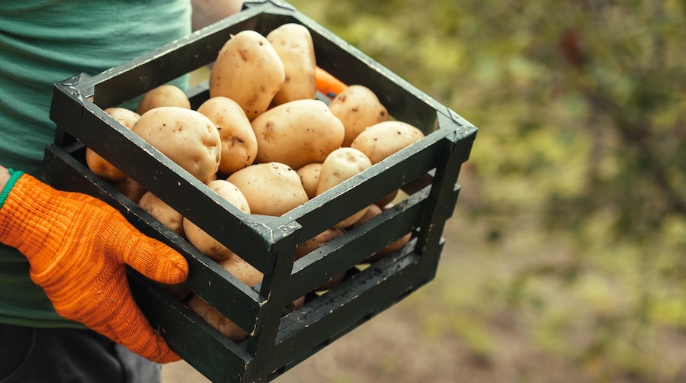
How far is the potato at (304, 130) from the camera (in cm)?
191.3
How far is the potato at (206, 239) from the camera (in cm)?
178.6
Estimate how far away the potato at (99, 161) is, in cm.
184.4
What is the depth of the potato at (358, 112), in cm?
195.4
